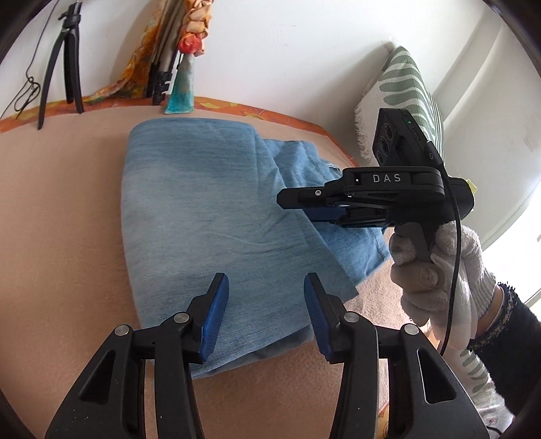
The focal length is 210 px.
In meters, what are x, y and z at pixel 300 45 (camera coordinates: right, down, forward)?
(0.078, -0.415, 0.349)

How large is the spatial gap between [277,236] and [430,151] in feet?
0.52

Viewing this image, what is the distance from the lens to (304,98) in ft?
1.62

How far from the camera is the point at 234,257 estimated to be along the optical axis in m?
0.15

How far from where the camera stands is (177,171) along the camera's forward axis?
17.1 centimetres

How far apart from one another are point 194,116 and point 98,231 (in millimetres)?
257

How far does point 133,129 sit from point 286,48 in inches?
15.45

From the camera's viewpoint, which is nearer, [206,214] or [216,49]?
[206,214]

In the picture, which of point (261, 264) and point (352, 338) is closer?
point (352, 338)

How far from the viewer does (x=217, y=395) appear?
102 mm

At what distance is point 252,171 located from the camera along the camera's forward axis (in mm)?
214

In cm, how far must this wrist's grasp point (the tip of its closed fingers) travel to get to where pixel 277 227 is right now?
6.1

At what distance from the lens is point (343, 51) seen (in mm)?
386

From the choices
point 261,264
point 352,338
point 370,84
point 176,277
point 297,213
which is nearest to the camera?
point 352,338

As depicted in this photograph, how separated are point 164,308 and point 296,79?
0.55 m

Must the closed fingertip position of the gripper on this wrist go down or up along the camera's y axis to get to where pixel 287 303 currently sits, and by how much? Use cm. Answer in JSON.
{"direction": "down", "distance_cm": 2.3}

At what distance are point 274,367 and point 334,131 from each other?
0.72 m

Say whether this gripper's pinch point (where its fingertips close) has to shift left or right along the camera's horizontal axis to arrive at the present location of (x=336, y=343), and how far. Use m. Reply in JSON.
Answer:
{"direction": "right", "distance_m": 0.026}

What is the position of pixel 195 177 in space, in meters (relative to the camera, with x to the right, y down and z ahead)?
(-0.065, -0.041, 0.177)

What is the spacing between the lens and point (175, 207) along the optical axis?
0.497 ft

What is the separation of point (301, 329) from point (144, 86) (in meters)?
0.44

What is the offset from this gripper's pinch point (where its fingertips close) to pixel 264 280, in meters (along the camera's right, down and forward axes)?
(-0.001, 0.007, 0.016)

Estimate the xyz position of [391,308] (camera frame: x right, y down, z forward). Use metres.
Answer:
(0.169, 0.117, 0.225)

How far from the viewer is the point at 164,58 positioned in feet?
0.72

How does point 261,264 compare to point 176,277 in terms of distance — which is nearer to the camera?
point 176,277

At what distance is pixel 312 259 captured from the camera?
6.81 inches

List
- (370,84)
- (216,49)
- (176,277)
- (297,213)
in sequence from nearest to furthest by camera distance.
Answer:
1. (176,277)
2. (297,213)
3. (216,49)
4. (370,84)
